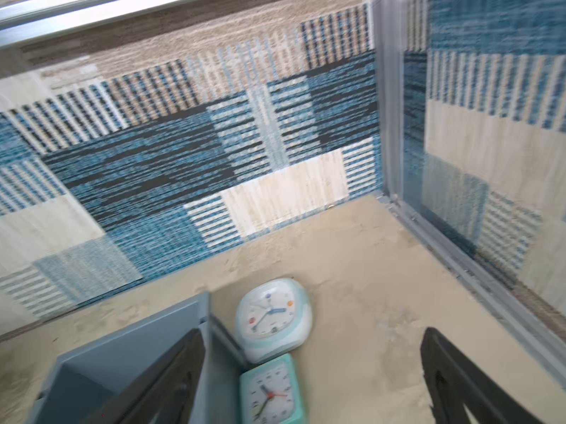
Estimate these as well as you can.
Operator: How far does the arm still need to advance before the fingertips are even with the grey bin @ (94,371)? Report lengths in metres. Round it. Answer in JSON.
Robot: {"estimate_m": 0.09}
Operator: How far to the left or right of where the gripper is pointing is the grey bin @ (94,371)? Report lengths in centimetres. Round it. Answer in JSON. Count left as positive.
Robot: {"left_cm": 23}
